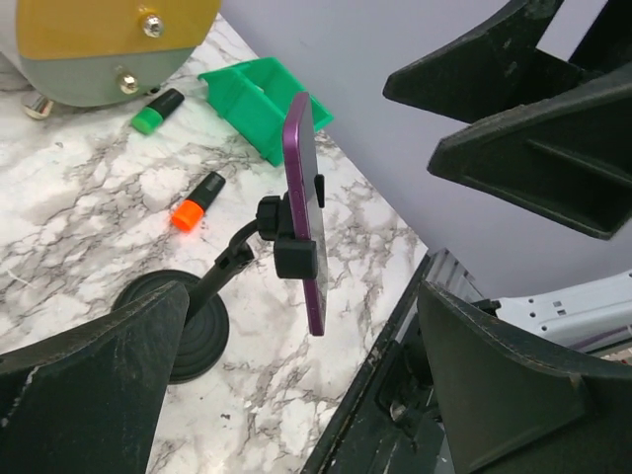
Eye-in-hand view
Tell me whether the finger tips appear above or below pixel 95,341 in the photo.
Above.

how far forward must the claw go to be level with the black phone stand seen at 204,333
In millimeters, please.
95

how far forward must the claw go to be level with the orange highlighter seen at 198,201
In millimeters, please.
248

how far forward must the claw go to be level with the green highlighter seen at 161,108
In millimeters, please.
375

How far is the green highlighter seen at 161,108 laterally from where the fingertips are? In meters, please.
0.199 left

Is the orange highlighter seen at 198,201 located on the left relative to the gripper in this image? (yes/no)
Yes.

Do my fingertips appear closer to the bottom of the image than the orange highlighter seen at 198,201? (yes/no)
Yes.

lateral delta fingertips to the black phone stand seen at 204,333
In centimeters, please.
10.6 left

